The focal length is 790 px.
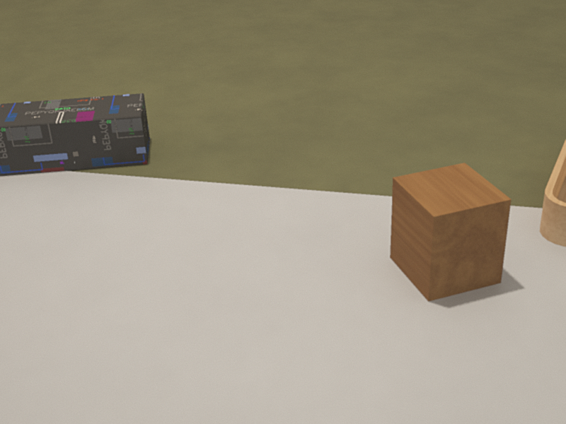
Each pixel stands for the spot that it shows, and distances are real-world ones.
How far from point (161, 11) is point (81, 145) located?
420 millimetres

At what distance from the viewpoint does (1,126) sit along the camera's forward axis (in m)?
0.562

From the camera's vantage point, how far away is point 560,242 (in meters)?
0.471

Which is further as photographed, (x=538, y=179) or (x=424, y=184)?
(x=538, y=179)

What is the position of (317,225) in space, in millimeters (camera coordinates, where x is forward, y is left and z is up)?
(504, -22, -8)

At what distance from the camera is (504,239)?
42.6 cm

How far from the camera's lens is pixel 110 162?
1.916 ft

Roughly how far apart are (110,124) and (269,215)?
0.143 meters

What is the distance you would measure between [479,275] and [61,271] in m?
0.243

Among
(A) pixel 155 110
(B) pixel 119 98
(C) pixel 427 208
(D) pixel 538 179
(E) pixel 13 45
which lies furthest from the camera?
(E) pixel 13 45

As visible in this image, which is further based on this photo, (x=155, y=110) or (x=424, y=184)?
(x=155, y=110)

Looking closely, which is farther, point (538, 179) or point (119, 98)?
point (119, 98)

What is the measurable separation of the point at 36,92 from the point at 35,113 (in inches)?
6.34

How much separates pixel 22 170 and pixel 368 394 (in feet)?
1.097

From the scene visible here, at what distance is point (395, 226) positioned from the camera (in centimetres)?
45.1

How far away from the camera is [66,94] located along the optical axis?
0.722 metres

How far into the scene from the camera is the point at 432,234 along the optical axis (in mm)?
407

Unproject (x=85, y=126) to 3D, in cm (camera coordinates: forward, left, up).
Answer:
(56.8, 14.2, 6.2)

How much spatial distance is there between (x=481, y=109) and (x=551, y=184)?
18.6cm

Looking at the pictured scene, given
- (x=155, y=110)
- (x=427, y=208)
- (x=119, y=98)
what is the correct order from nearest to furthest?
(x=427, y=208) < (x=119, y=98) < (x=155, y=110)

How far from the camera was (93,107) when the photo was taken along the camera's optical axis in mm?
586

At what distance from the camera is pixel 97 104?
59.1 cm

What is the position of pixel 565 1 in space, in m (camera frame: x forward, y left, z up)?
(0.918, -0.330, 0.245)
